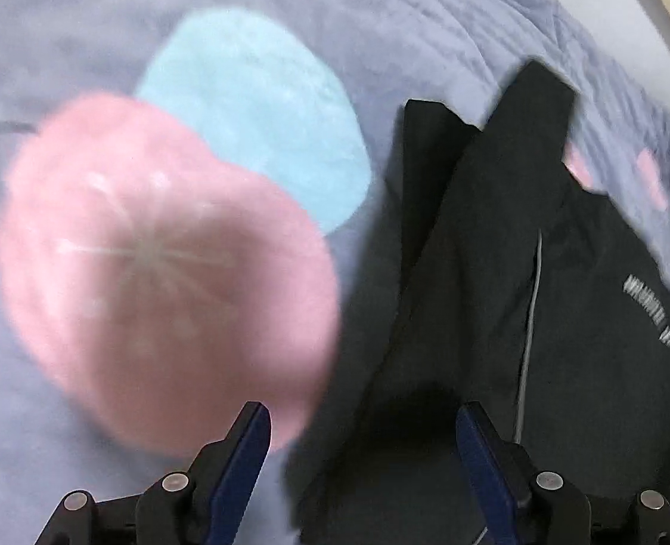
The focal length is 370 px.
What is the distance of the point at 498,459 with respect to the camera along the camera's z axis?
0.077 metres

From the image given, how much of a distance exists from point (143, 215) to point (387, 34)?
245mm

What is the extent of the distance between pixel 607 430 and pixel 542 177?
0.181m

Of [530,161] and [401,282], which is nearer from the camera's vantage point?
[530,161]

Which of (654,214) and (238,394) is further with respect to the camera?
(654,214)

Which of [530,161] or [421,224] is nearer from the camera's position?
[530,161]

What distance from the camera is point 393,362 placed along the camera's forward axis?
149mm

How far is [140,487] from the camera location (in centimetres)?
14.2

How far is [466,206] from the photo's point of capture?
16.6 centimetres

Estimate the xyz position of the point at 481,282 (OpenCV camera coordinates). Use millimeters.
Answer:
(65, 3, 156)

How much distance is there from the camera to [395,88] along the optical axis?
0.849ft

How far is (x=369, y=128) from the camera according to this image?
0.239 metres

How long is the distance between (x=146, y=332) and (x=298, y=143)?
0.446 feet

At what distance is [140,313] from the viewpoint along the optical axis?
0.162 m

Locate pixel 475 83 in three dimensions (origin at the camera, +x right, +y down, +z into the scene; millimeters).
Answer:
(132, -190, 310)

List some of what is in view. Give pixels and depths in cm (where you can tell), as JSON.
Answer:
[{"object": "grey flowered blanket", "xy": [76, 24]}, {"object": "black jacket", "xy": [553, 322], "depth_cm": 19.0}]

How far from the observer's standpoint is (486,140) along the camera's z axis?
175mm

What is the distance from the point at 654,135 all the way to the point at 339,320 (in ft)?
2.728
